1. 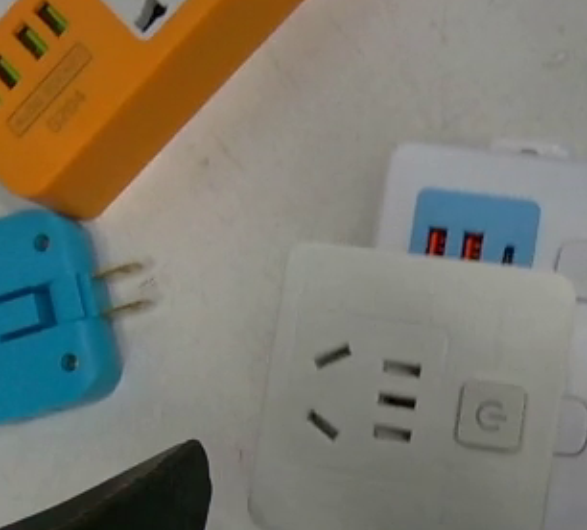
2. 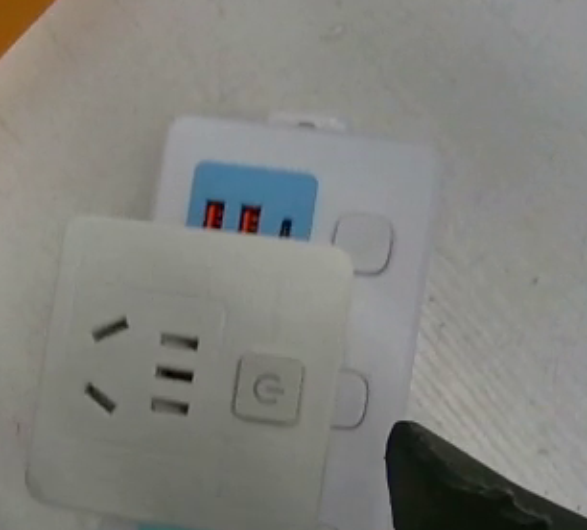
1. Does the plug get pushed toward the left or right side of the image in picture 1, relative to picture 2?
right
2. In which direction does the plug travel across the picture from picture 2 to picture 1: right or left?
right
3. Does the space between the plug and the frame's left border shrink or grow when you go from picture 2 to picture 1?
grow
